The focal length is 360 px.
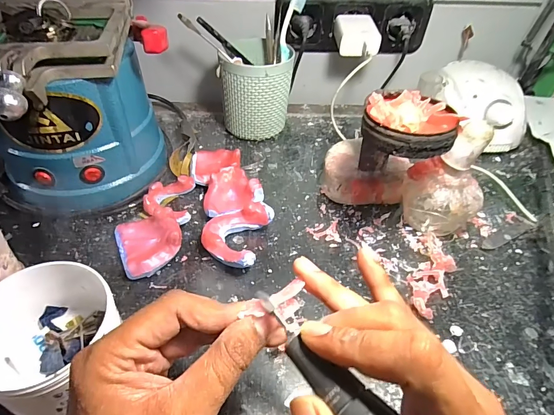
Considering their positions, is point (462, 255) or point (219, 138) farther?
point (219, 138)

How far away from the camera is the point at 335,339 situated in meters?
0.146

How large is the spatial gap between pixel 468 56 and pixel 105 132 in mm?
545

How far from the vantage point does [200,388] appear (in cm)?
15.8

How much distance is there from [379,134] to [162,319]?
21.2 cm

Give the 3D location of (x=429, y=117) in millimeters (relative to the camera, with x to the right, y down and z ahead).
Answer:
(120, -72, 291)

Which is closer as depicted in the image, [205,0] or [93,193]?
[93,193]

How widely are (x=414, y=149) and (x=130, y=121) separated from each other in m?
0.269

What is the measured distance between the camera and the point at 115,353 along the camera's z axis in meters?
0.159

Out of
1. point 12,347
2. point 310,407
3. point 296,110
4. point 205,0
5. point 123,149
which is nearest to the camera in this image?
point 310,407

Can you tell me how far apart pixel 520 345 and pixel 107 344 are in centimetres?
31.7

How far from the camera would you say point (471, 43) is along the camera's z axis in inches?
22.32

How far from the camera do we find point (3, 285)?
0.249m

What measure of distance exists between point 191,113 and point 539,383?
0.508 m

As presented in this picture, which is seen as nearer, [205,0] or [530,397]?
[530,397]

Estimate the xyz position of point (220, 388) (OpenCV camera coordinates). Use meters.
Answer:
(-0.026, 0.082, 0.161)

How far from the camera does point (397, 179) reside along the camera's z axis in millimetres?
401

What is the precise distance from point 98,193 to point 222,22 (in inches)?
12.12

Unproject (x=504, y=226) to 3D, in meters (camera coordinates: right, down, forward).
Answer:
(0.248, 0.021, 0.406)

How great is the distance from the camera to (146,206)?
373 millimetres

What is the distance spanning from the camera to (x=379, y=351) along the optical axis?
134 mm

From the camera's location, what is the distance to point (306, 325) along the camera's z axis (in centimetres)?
15.9

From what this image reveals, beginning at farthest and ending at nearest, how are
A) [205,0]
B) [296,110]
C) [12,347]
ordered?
[296,110]
[205,0]
[12,347]
